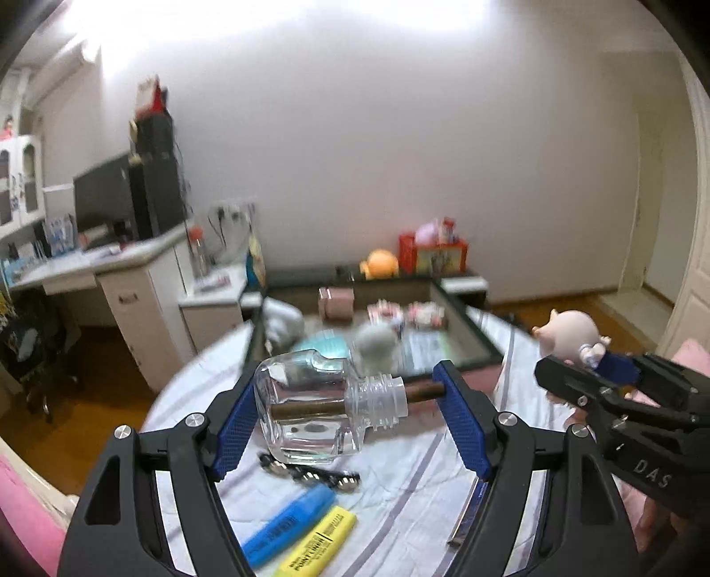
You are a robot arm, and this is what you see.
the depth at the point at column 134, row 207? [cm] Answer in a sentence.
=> The distance between the camera and the point at column 134, row 207 comes out to 87.3 centimetres.
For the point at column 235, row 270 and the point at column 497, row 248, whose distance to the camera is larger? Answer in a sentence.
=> Depth comparison of the point at column 235, row 270 and the point at column 497, row 248: the farther is the point at column 497, row 248.
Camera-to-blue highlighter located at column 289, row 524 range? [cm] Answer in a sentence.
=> Looking through the camera, the blue highlighter located at column 289, row 524 is about 14.9 centimetres away.
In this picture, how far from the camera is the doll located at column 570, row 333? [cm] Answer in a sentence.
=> As far as I can tell, the doll located at column 570, row 333 is 11.2 centimetres from the camera.
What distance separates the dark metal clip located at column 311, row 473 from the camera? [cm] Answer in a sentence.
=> The z-distance from the camera to the dark metal clip located at column 311, row 473 is 19.6 centimetres.
